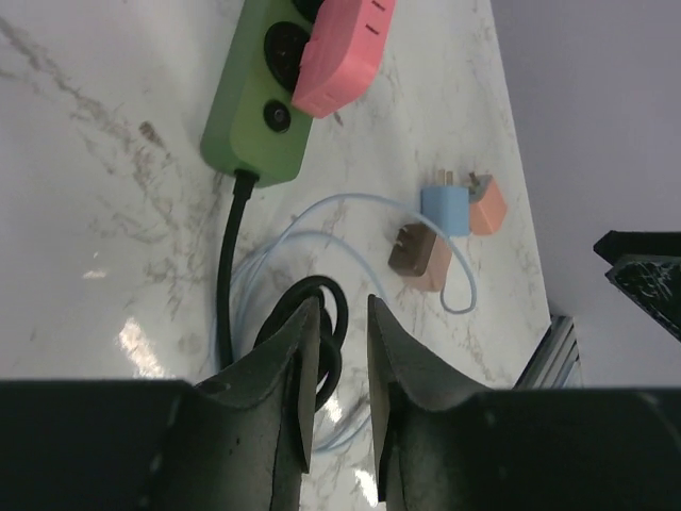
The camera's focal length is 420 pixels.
[request] Viewing the camera frame correctly, on which side of the gripper is the plug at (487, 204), left or right?
[reply] Right
[request] Of the two sideways gaps around the plug, is the gap to the left border the smaller one?
[reply] No
[request] If a robot cleared objects in order of distance from the camera, farthest first, would the plug be cleared before the socket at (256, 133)?
[reply] Yes
